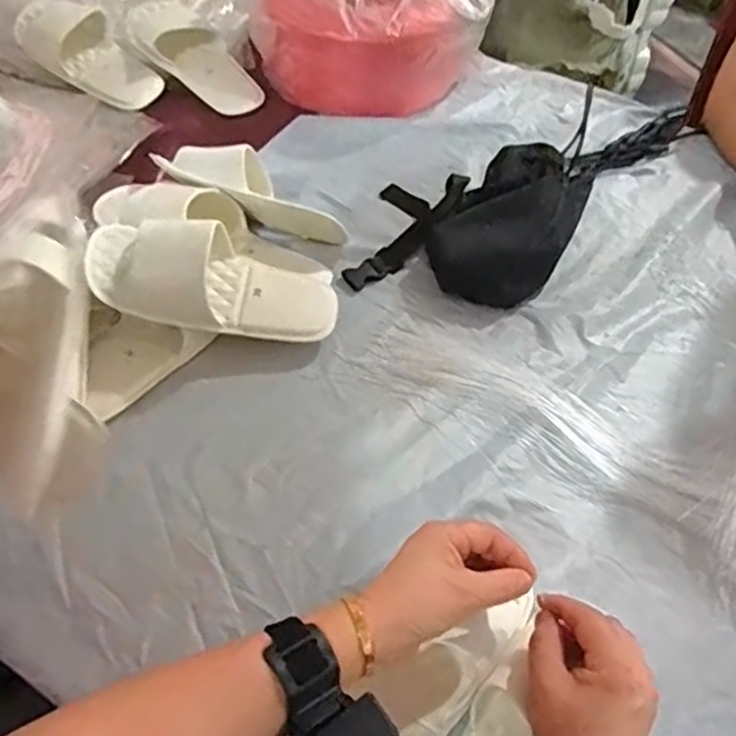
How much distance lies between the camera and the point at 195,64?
0.972 m

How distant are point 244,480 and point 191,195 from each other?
28.7cm

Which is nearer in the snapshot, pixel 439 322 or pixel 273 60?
pixel 439 322

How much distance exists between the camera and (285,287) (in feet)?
2.312

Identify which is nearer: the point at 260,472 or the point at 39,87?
the point at 260,472

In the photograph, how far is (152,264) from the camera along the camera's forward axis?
2.085 feet

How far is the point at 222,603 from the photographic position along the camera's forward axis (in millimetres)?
548

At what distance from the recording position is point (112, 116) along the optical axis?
0.915 m

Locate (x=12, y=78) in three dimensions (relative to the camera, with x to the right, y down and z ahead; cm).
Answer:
(-48.4, -39.5, 98.9)

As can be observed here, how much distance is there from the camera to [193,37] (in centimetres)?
98.0

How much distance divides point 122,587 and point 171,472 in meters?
0.102

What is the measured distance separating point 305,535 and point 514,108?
0.672m

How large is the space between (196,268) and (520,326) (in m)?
0.324

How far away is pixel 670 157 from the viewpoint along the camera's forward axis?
2.947ft

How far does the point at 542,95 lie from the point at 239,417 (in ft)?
2.126

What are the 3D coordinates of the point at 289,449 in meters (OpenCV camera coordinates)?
(-0.070, 0.074, 0.637)

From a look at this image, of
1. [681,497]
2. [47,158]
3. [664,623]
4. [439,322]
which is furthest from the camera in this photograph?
[47,158]

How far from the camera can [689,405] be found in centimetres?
66.4

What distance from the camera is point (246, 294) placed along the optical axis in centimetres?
68.9

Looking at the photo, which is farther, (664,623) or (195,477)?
(195,477)

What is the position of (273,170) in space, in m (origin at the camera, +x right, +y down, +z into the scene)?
(-0.113, -0.239, 0.863)

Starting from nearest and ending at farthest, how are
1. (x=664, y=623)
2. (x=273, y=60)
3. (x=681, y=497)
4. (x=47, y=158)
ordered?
(x=664, y=623) < (x=681, y=497) < (x=47, y=158) < (x=273, y=60)

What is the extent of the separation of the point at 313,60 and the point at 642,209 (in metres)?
0.453
